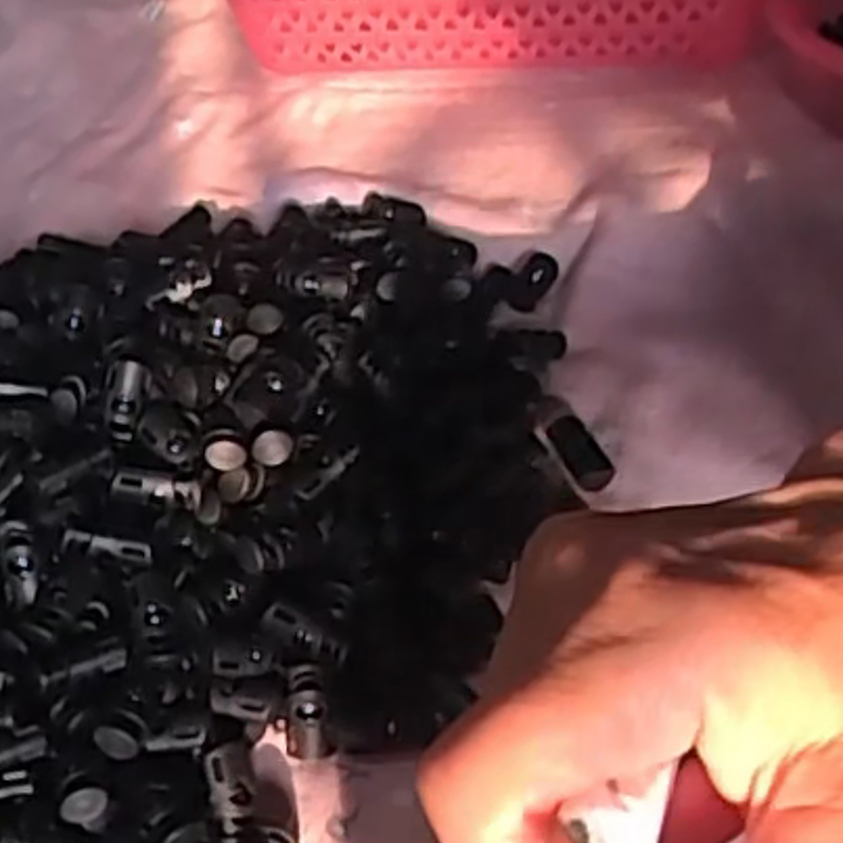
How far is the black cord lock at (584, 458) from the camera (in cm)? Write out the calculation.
Endpoints: (554, 418), (604, 490)
True span ~ 3.0 cm
Apparent span = sqrt((604 - 554)**2 + (490 - 418)**2) = 88 px
Focal length ~ 1170 px
Depth = focal length * true span / apparent span = 1170 * 3.0 / 88 = 39.9 cm
